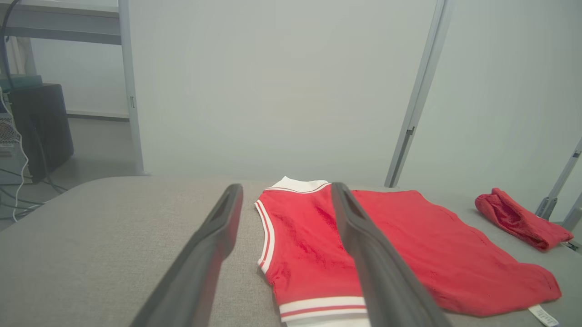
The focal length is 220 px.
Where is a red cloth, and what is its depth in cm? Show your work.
Location: (526, 223)
Edges: (514, 235), (528, 211)
Span in pixels = sqrt((528 - 514)^2 + (235 - 211)^2) = 28 px
Actual span ≈ 5.6 cm
Distance = focal length * actual span / span in pixels = 220 * 5.6 / 28 = 44.0 cm
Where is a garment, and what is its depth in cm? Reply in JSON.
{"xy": [479, 284], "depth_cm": 29.2}
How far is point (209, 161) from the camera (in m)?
0.818
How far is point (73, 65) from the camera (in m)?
2.228
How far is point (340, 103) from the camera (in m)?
0.791
